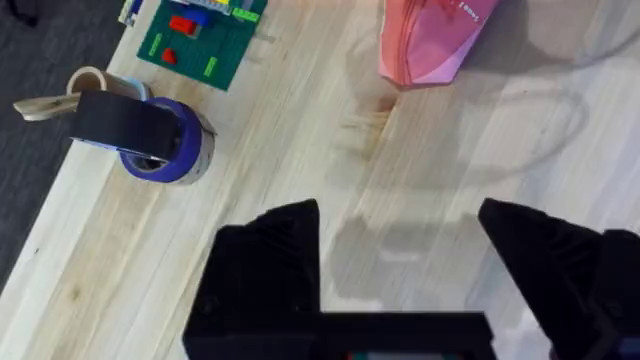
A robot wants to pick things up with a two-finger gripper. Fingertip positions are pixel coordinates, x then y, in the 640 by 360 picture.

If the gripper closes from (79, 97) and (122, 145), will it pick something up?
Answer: No

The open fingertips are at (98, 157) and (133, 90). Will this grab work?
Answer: Yes

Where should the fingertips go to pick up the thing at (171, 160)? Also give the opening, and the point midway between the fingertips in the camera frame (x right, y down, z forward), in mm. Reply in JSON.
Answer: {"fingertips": [[107, 159], [134, 90]], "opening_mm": 73, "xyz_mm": [-194, -58, 359]}

